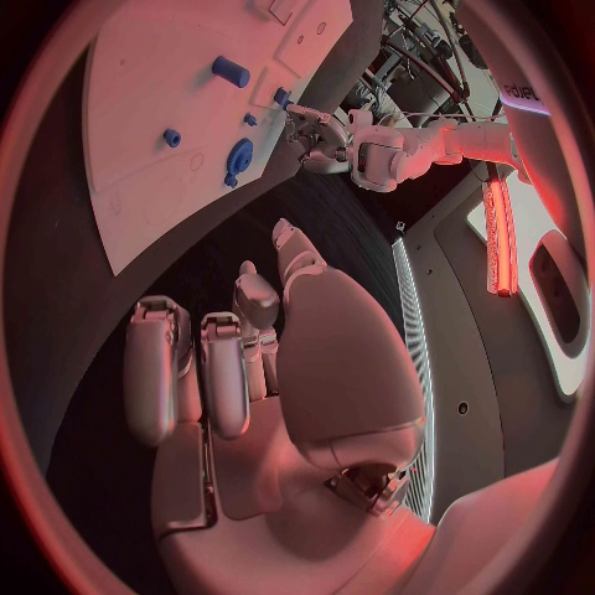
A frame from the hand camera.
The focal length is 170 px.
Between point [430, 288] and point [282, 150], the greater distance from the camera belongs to point [430, 288].
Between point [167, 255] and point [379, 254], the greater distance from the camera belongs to point [379, 254].
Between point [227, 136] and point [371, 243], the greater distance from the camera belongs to point [371, 243].
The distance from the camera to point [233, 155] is 9.0 inches.
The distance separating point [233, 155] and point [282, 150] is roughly 9.9 inches.
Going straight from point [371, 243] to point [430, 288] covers 34.9 inches.
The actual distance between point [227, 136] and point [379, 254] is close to 91.1 inches.
